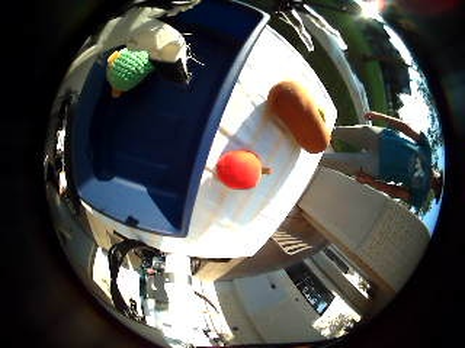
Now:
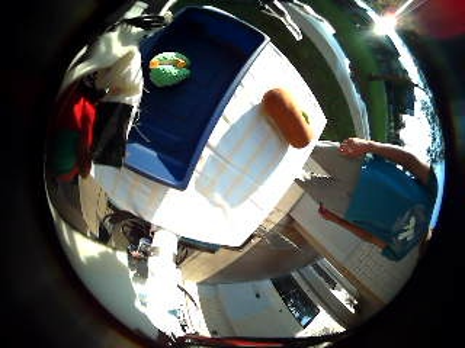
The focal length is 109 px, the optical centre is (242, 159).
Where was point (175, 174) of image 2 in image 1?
[170, 217]
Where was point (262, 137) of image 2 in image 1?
[270, 145]
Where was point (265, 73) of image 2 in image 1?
[266, 61]
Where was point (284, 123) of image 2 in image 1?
[298, 128]
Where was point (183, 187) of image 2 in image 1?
[184, 236]
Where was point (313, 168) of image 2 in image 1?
hidden
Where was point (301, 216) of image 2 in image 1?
[310, 206]
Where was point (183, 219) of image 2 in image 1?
[192, 244]
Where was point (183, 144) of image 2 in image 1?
[173, 172]
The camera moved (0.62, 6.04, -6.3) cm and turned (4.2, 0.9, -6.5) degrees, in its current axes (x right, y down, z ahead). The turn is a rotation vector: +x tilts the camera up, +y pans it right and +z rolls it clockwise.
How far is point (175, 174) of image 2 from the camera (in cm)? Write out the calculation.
Same point in image 1: (170, 217)
Lens distortion: too large to triangulate
Depth by eye ≈ 20.5 cm
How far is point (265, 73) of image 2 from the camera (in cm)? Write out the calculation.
Same point in image 1: (266, 61)
Lens distortion: too large to triangulate
Depth by eye ≈ 27.2 cm
